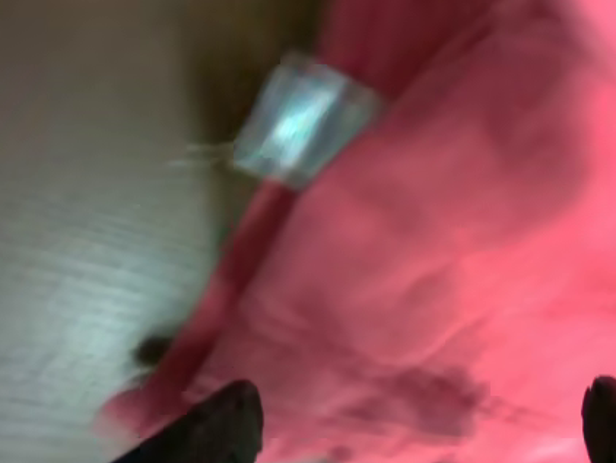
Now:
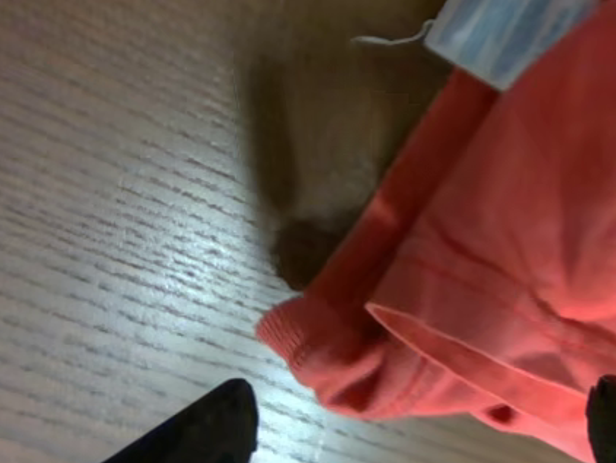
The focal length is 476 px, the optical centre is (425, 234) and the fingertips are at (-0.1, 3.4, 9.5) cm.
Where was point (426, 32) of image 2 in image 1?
[235, 151]
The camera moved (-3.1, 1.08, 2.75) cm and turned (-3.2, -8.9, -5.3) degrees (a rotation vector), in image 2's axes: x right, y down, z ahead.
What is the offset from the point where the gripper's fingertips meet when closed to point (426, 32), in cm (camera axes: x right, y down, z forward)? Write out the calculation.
In image 1: (235, 151)
Lens distortion: small
Corrected for the turn = (235, 151) rotated by (3.2, 8.9, 5.3) degrees = (324, 114)
Shift in x = 324 - 426 = -102 px
Pixels from centre = 324 - 425 = -101 px
Depth = (focal length * move right - pixels from centre * move ahead) / shift = (476 * (-3.1) - (-101) * 2.75) / (-102) = (-1475.6 - (-277.75)) / (-102) = -1197.85 / (-102) = 11.7 cm
Right of the camera = (x - centre x) * depth / focal length = (426 - 425) * 11.7 / 476 = 0.0 cm
Down from the camera = (y - centre y) * depth / focal length = (32 - 234) * 11.7 / 476 = -5.0 cm
Offset = (right, down, depth) - fingertips = (0.0, -5.0, 11.7) - (-0.1, 3.4, 9.5) = (0.1, -8.4, 2.2) cm
Between the fingers? no
